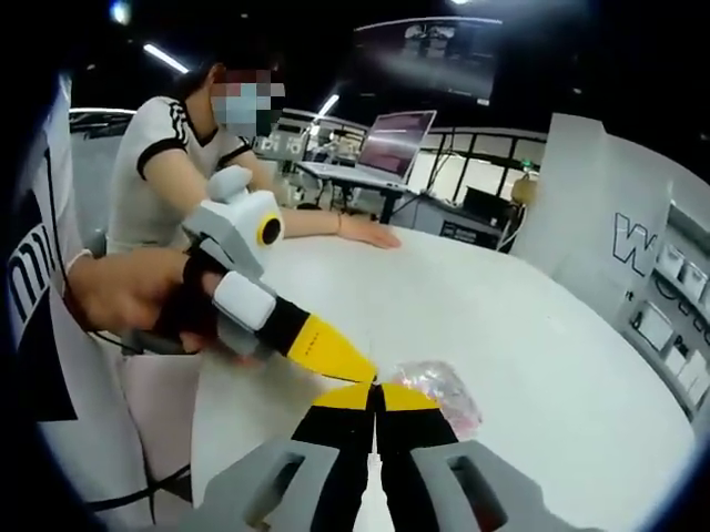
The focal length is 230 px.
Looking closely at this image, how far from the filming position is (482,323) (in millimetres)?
316

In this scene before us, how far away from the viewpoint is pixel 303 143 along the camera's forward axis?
4611 mm

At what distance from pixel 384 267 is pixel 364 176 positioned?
13.47 inches

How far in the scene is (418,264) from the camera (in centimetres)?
46.7

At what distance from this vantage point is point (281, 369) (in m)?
0.163

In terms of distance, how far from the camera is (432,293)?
1.183 ft

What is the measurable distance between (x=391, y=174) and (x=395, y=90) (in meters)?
0.299

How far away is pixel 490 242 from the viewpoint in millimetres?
2378

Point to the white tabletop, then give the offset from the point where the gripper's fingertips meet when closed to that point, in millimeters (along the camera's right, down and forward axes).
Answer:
(523, 333), offset (244, 41, 191)

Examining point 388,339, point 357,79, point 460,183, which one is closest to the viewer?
point 388,339

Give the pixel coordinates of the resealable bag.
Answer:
(438, 390)

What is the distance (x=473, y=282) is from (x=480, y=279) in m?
0.051

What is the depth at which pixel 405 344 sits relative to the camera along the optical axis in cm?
23.4

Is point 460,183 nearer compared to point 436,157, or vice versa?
point 460,183

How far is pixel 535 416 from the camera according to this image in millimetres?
163

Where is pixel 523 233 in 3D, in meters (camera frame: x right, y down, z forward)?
(1.918, -0.513, 2.428)

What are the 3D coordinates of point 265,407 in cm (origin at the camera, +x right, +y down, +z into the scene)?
(-6.9, 9.0, 12.9)

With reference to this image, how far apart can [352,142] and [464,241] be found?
12.048 feet

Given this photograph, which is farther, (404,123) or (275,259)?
(404,123)
